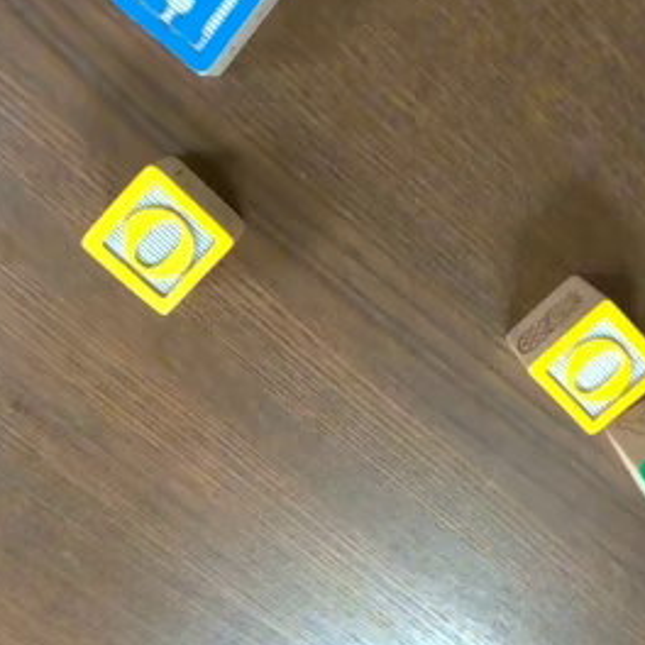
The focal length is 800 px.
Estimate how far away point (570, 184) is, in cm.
23.9
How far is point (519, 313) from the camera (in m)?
0.251
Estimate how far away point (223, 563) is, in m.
0.279
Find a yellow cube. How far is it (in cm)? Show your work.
Location: (167, 228)
Opposite edges: (120, 194), (205, 272)
Apparent size = sqrt((205 - 120)^2 + (272 - 194)^2) = 115 px
Physical size ≈ 3.0 cm
Distance from the camera = focal length * physical size / apparent size = 800 * 3.0 / 115 = 20.9 cm
